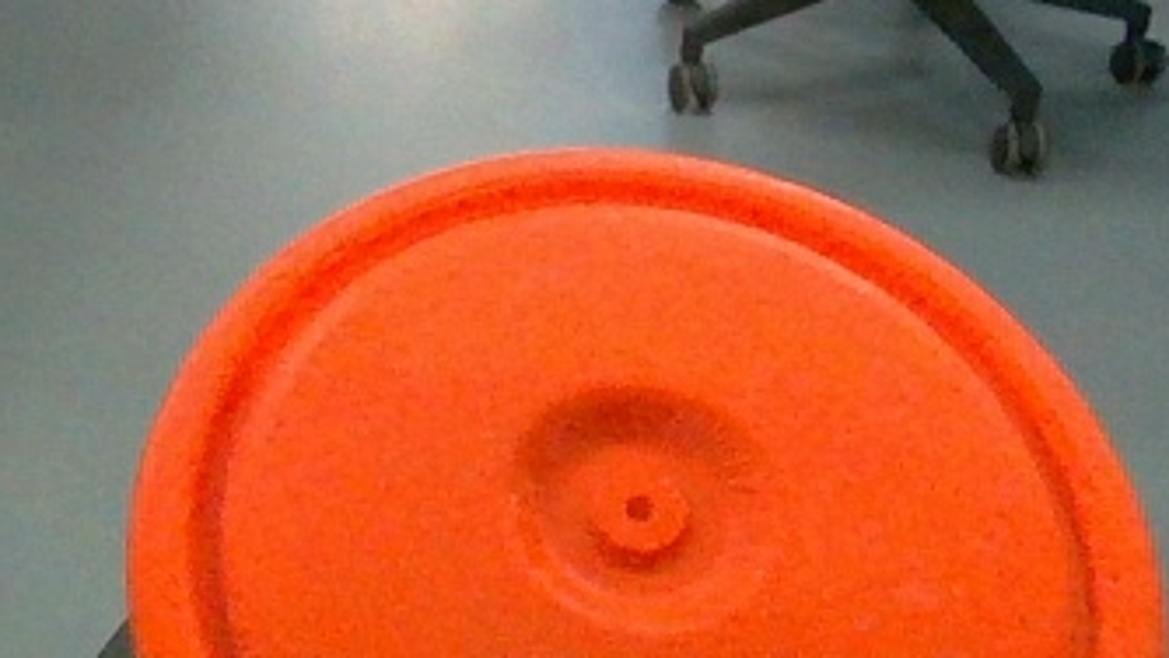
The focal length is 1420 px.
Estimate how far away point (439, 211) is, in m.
0.071
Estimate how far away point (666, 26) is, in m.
1.901
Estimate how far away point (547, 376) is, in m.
0.066
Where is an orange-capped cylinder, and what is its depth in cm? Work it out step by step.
Location: (649, 586)
Opposite edges: (131, 628), (1163, 628)
Span in the image = 1163 - 131 = 1032 px
True span ≈ 4.7 cm
Distance = focal length × true span / span in the image = 1420 × 4.7 / 1032 = 6.5 cm
